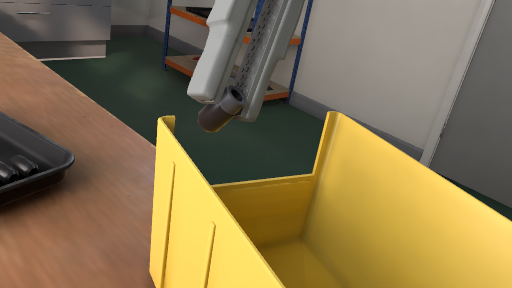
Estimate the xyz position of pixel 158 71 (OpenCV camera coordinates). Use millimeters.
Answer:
(-727, -541, 3211)

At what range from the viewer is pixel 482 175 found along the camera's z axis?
226.5 centimetres

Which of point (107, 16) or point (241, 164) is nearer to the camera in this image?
point (241, 164)

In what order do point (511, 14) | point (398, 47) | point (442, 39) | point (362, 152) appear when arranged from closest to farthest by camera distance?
point (362, 152), point (511, 14), point (442, 39), point (398, 47)

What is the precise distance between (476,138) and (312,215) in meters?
2.177

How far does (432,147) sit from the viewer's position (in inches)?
94.81

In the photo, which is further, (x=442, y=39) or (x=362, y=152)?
(x=442, y=39)

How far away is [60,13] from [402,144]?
2.351 metres

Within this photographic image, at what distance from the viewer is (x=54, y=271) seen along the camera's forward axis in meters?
0.305

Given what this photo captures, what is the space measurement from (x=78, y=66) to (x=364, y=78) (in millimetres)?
1935

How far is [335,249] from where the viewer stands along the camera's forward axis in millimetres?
351

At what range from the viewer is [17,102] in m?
0.544

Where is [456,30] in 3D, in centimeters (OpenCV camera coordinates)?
(103.3, -58.5, 221.8)

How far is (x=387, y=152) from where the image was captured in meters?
0.299

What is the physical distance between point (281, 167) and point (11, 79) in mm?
1639

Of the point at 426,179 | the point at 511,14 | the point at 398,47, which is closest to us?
the point at 426,179

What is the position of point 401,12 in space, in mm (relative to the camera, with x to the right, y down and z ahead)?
(811, -733, 2399)

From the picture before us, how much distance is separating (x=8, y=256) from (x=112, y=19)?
3.887 meters

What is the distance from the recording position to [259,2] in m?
2.471

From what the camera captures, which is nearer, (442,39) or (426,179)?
(426,179)

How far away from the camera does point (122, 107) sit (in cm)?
248.5

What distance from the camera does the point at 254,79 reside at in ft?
0.710

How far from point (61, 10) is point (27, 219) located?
2.899 metres
